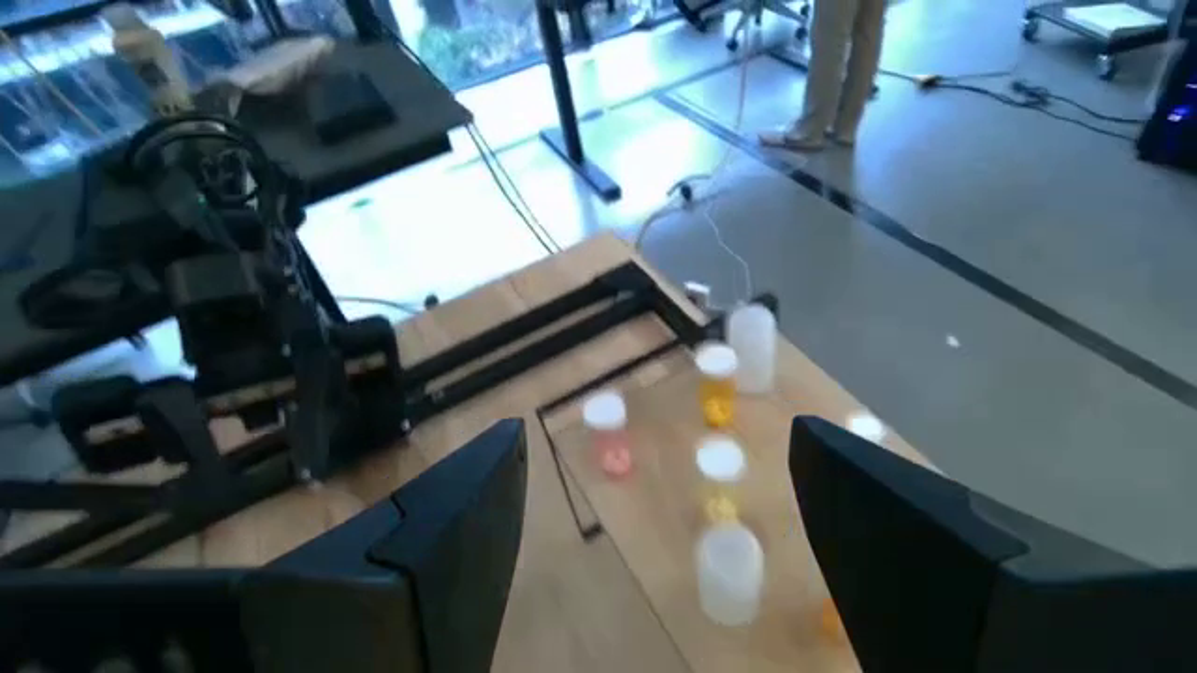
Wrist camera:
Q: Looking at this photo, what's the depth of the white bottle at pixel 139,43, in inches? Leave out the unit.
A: 33.2
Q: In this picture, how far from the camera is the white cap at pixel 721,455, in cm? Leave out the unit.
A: 33.4
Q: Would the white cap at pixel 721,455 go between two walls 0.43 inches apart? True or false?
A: false
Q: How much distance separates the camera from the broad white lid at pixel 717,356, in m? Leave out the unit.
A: 0.386
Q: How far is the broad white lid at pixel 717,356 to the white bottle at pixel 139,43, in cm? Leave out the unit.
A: 96.2
